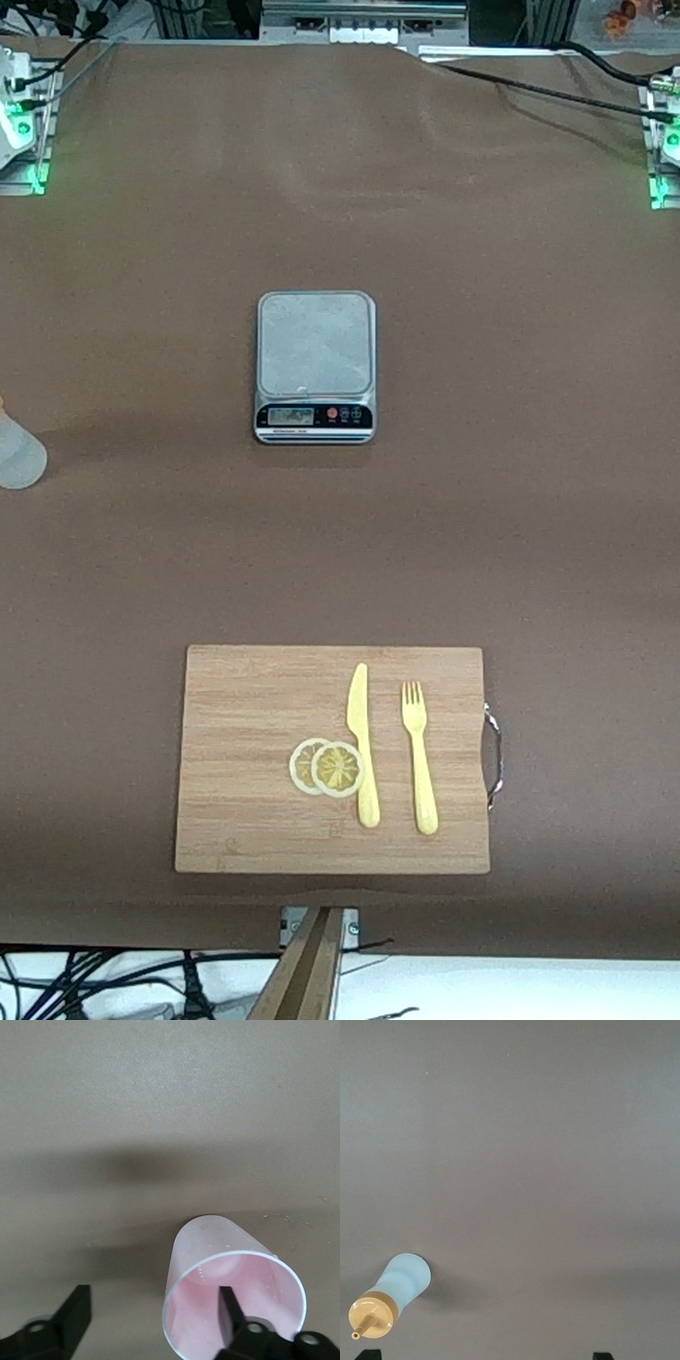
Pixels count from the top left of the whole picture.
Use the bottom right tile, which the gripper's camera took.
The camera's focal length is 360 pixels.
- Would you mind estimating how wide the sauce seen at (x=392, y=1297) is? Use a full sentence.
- The real-world width of the sauce seen at (x=392, y=1297) is close to 4.7cm.
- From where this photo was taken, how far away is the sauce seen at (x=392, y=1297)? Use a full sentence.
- The sauce seen at (x=392, y=1297) sits 43.0cm from the camera.
